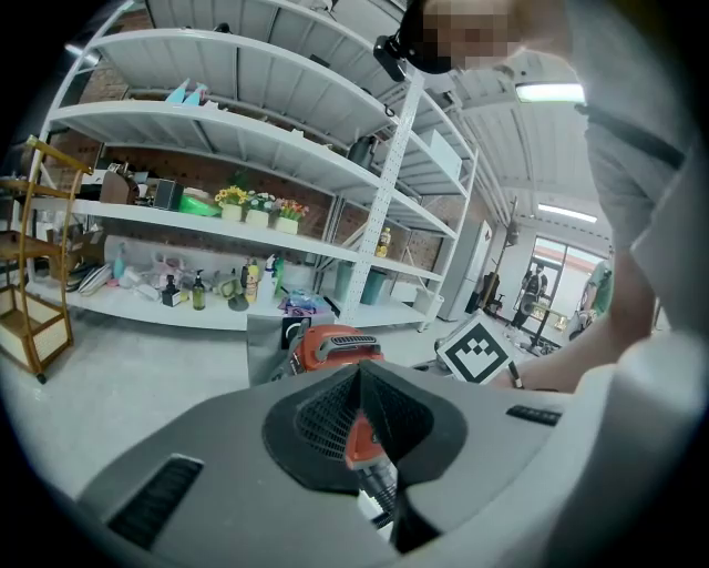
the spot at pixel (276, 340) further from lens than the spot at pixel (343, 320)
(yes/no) No.
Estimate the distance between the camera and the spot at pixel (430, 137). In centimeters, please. I'd say 99.0 cm.
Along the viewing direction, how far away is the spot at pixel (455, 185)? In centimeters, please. The spot at pixel (455, 185) sits about 120.7 cm away.
